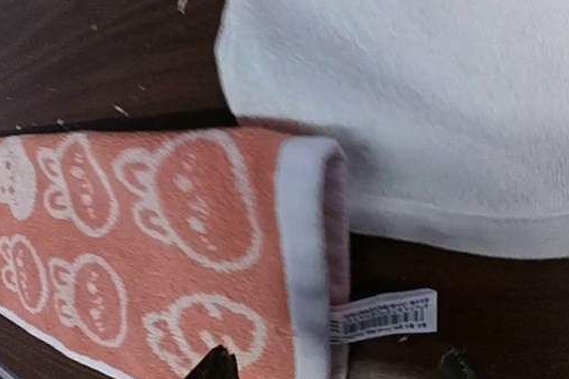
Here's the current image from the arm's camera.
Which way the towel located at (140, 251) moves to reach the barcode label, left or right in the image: right.
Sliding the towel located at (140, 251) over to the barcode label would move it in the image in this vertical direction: down.
